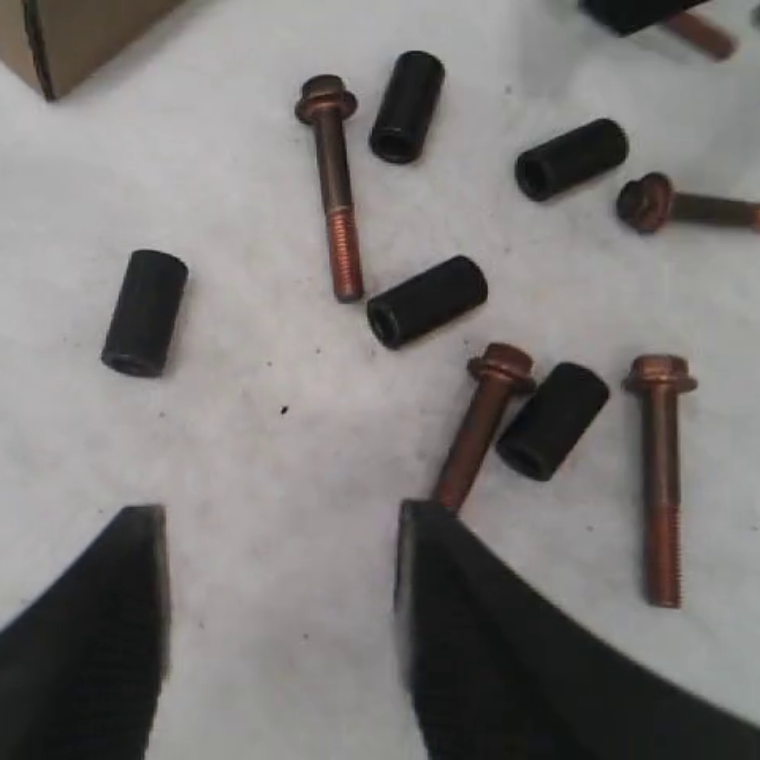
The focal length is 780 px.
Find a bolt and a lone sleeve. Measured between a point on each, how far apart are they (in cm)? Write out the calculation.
Bolt: at (480, 421), depth ≈ 22.1 cm
Lone sleeve: at (148, 312), depth ≈ 21.1 cm
Difference in the image plane ≈ 9.7 cm
Depth difference = 22.1 - 21.1 = 1.0 cm
Straight-line distance = sqrt(difference in the image plane^2 + depth difference^2) = sqrt(9.7^2 + 1.0^2) = 9.8 cm
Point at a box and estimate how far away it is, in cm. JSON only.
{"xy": [54, 34], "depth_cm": 22.2}
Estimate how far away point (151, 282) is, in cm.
21.4
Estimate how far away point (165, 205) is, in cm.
23.9
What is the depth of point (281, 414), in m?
0.226
